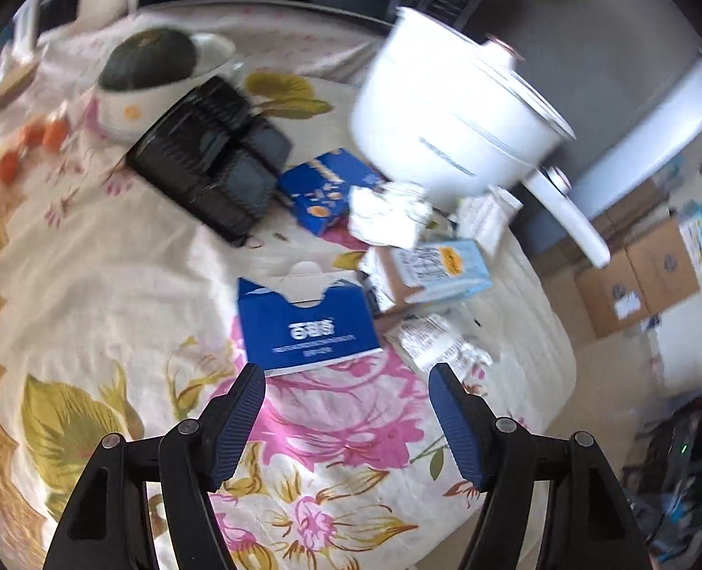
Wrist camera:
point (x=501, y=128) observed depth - 0.206 metres
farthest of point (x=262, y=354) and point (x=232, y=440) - Point (x=262, y=354)
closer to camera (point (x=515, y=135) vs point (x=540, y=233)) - Point (x=515, y=135)
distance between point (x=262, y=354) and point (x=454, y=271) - 0.167 metres
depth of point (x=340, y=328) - 0.191 metres
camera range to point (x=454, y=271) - 0.240 metres
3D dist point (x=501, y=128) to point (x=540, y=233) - 0.330 metres
